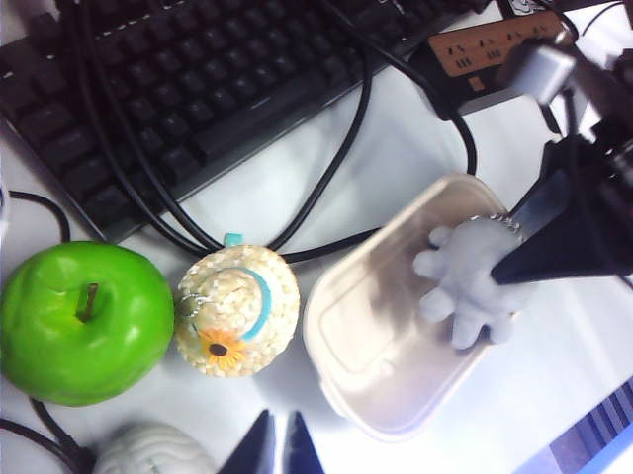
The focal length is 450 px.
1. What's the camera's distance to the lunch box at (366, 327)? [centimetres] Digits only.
31.4
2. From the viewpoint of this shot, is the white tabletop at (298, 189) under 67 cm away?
yep
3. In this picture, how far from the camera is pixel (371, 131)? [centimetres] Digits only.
38.5
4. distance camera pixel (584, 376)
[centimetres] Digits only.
38.5
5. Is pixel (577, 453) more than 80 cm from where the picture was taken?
nope
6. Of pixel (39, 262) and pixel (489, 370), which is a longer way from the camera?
pixel (489, 370)
